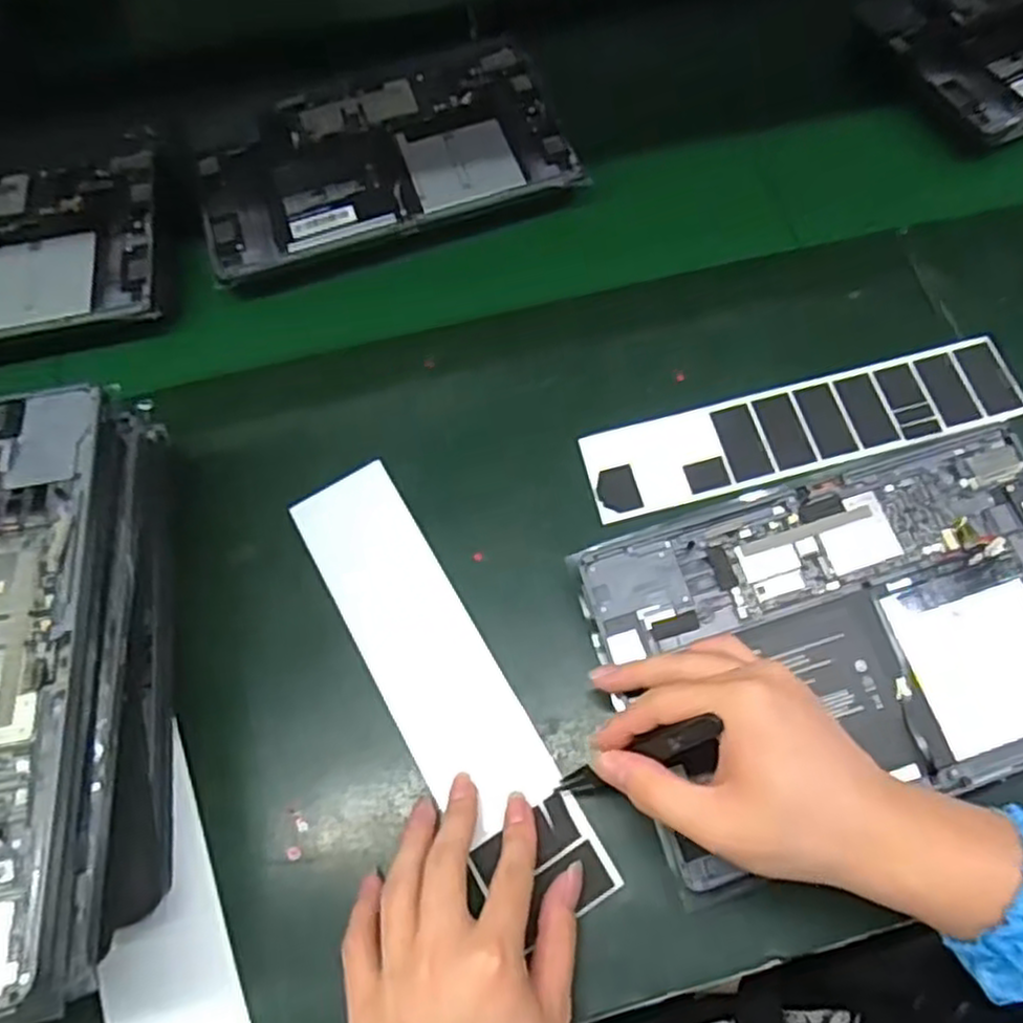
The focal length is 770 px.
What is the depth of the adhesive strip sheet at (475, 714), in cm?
40.9
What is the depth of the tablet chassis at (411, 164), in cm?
53.9
